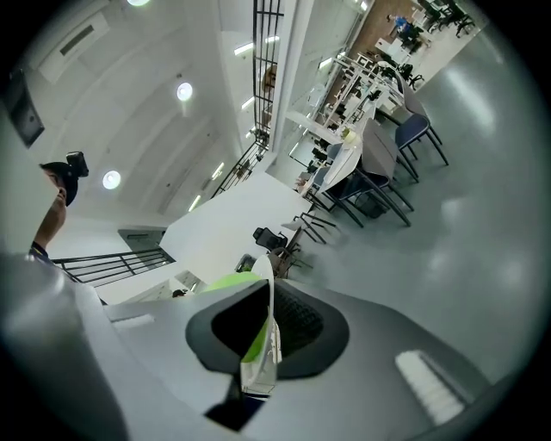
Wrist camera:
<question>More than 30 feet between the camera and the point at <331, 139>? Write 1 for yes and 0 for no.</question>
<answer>0</answer>
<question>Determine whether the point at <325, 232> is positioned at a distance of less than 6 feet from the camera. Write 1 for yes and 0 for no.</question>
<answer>0</answer>
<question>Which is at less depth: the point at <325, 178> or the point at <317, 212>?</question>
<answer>the point at <325, 178></answer>
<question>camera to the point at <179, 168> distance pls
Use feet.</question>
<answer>approx. 17.8 feet</answer>
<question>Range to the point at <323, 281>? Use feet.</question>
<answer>approx. 5.3 feet</answer>
